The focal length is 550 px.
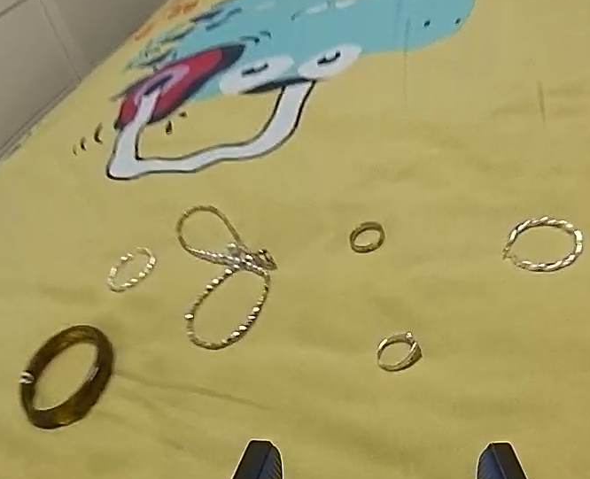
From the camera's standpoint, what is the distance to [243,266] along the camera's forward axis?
32.9 centimetres

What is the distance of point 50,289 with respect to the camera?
41.1cm

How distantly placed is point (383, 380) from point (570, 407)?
3.26 inches

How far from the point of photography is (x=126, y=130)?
614 millimetres

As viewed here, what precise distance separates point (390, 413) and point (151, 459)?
0.12 m

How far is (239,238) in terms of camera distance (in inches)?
13.92

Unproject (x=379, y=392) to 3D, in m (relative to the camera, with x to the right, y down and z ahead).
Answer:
(0.036, 0.066, 0.229)

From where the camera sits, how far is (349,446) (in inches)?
8.45

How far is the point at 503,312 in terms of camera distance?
0.23m

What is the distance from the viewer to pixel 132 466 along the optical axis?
25.2cm

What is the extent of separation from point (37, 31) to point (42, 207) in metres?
1.02

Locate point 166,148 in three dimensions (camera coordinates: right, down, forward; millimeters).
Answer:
(-124, -89, 513)

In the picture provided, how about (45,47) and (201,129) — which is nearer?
(201,129)

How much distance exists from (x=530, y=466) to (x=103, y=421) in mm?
225

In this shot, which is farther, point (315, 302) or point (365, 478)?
point (315, 302)

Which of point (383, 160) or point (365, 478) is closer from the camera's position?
point (365, 478)

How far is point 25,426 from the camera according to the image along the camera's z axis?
308mm
